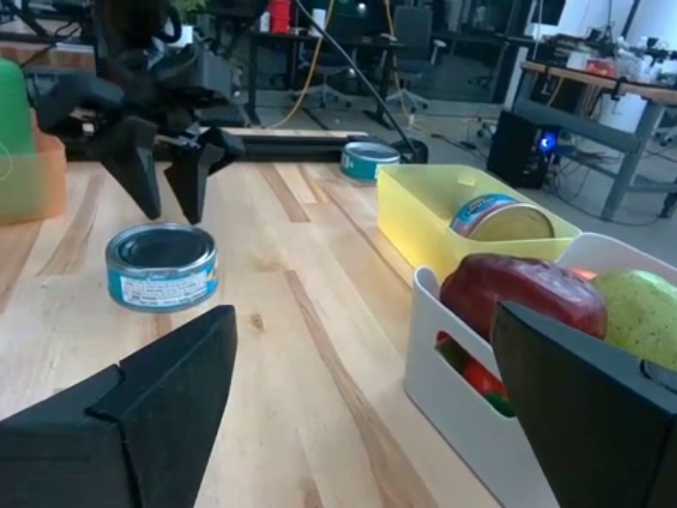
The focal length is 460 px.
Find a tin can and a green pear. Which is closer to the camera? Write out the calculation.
Tin can: at (494, 219), depth ≈ 38.1 cm
Green pear: at (663, 329), depth ≈ 22.3 cm
Depths: 22.3 < 38.1
Answer: green pear
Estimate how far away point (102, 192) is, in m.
0.518
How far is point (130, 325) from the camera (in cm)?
32.7
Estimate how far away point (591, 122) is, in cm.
314.5
